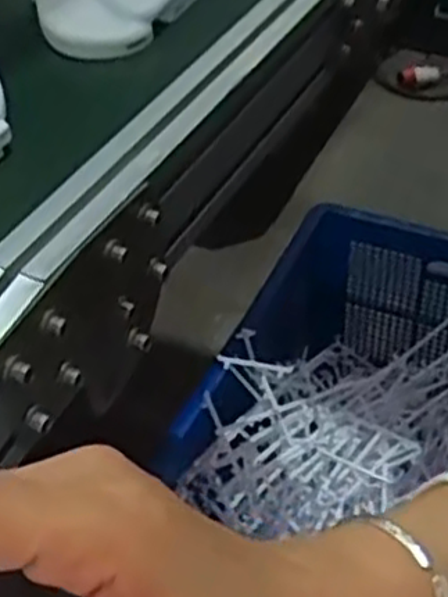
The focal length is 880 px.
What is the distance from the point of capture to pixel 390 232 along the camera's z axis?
1.64m

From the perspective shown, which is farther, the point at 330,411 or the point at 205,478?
the point at 330,411

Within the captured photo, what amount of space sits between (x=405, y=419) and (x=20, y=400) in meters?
0.97

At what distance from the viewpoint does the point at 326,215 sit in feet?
5.39

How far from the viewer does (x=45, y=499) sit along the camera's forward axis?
0.19 m

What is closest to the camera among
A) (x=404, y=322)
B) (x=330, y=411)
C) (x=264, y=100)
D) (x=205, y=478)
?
(x=264, y=100)

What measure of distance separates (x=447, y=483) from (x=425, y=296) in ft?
4.64

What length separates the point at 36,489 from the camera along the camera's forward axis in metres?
0.19

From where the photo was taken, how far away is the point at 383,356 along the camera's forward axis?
182.5cm

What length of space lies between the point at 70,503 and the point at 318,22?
711 mm

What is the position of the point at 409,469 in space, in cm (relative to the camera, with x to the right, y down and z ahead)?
(28.0, 25.8, 130.3)

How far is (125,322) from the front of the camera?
52.8 centimetres

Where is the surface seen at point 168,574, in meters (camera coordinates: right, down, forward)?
(-0.012, 0.060, 0.189)

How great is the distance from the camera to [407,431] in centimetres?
133.8

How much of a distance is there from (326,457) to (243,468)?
0.429ft

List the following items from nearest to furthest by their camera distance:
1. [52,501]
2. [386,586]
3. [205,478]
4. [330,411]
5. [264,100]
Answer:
[52,501]
[386,586]
[264,100]
[205,478]
[330,411]

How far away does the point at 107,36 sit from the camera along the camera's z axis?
665 millimetres

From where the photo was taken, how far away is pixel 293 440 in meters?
1.25

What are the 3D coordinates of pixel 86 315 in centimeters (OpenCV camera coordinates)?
(-7.9, 1.0, 50.7)

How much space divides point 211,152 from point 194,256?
152.4cm

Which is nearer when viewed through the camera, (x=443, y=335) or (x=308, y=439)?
(x=308, y=439)

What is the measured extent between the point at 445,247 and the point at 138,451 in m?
0.69

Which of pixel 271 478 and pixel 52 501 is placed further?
pixel 271 478
